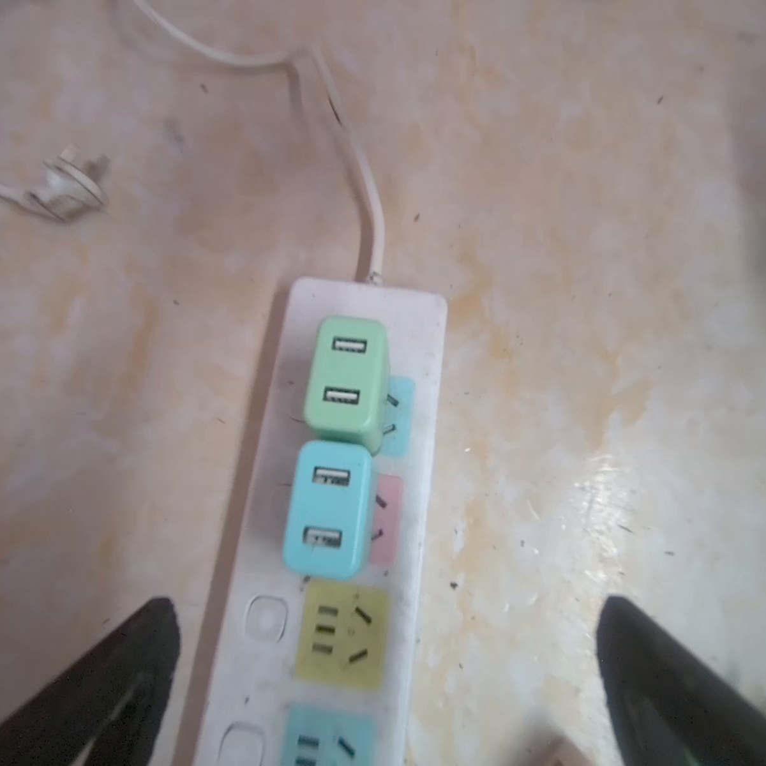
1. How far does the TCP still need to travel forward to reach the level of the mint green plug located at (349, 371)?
75 millimetres
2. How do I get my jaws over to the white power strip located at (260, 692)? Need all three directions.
48 millimetres left, then 88 millimetres down, then 34 millimetres forward
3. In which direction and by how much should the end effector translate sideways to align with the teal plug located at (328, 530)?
18 millimetres left
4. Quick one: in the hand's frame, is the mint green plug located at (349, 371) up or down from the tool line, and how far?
21 millimetres up
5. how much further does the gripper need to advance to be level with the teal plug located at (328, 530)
42 millimetres
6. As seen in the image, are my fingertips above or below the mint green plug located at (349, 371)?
below
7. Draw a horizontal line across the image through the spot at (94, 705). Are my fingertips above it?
yes
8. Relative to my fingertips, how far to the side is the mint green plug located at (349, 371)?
12 millimetres left
